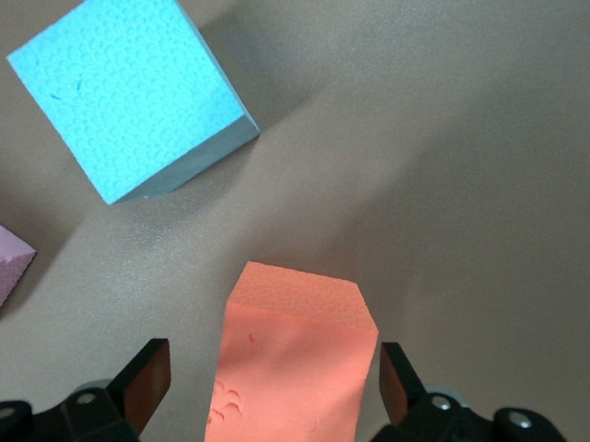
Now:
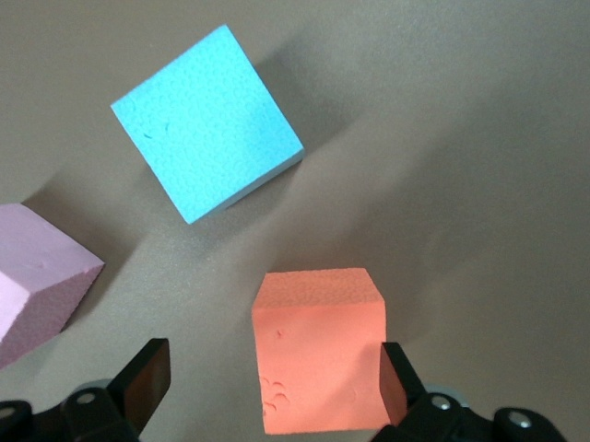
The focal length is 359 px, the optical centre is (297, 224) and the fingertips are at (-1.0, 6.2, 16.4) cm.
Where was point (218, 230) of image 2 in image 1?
[165, 215]
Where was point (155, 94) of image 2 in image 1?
[62, 44]
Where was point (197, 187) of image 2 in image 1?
[118, 160]
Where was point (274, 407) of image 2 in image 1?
[222, 417]
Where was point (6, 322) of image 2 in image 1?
out of view
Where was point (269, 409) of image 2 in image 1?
[216, 417]
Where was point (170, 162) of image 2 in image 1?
[84, 129]
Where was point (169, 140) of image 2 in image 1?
[82, 102]
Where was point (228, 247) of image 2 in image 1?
[176, 234]
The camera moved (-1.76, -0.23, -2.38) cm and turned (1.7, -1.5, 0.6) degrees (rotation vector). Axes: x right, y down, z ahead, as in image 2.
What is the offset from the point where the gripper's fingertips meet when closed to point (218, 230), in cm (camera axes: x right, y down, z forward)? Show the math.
In image 1: (165, 215)
Lens distortion: small
Without the rotation = (165, 215) rotated by (-1.7, 1.5, -0.6) degrees = (176, 227)
Shift in x = 176 − 218 = -42 px
Pixels from centre = 176 − 297 = -121 px
Depth = (focal length × move right − pixels from centre × move ahead) / shift = (359 × (-1.76) − (-121) × (-2.38)) / (-42) = (-631.84 − 287.98) / (-42) = -919.82 / (-42) = 21.9 cm
Right of the camera = (x − centre x) × depth / focal length = (218 − 297) × 21.9 / 359 = -4.8 cm
Down from the camera = (y − centre y) × depth / focal length = (230 − 224) × 21.9 / 359 = 0.4 cm
From the fingertips = (right, down, depth) − fingertips = (-4.8, 0.4, 21.9) − (-1.0, 6.2, 16.4) = (-3.8, -5.8, 5.5) cm
Between the fingers? no
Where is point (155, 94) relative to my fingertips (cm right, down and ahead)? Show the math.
In image 1: (62, 44)
Lens distortion: small
Without the rotation = (62, 44) rotated by (-1.7, 1.5, -0.6) degrees = (77, 62)
Shift in x = 77 − 155 = -78 px
Pixels from centre = 77 − 297 = -220 px
Depth = (focal length × move right − pixels from centre × move ahead) / shift = (359 × (-1.76) − (-220) × (-2.38)) / (-78) = (-631.84 − 523.6) / (-78) = -1155.44 / (-78) = 14.8 cm
Right of the camera = (x − centre x) × depth / focal length = (155 − 297) × 14.8 / 359 = -5.9 cm
Down from the camera = (y − centre y) × depth / focal length = (94 − 224) × 14.8 / 359 = -5.4 cm
From the fingertips = (right, down, depth) − fingertips = (-5.9, -5.4, 14.8) − (-1.0, 6.2, 16.4) = (-4.9, -11.6, -1.6) cm
Between the fingers? no
